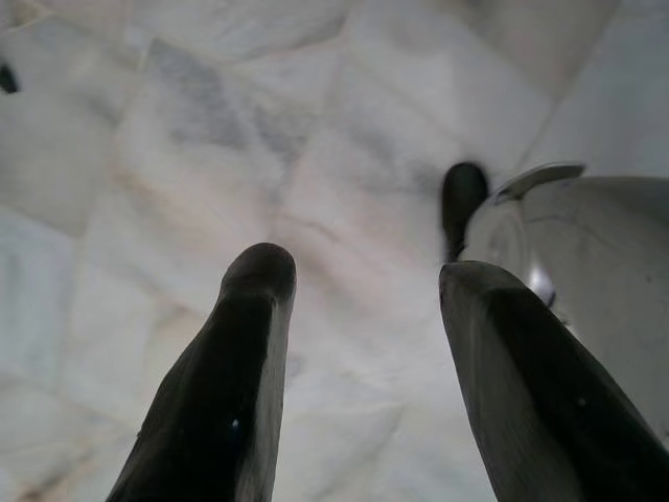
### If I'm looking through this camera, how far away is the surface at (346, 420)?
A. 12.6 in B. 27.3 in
B. 27.3 in

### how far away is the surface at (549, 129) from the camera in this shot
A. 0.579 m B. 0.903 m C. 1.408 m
A. 0.579 m

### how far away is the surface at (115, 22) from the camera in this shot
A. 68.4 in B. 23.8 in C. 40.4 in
B. 23.8 in

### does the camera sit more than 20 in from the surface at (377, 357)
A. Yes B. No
A. Yes

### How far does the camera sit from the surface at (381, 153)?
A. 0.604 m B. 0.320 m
A. 0.604 m

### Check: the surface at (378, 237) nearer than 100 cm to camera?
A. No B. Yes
B. Yes

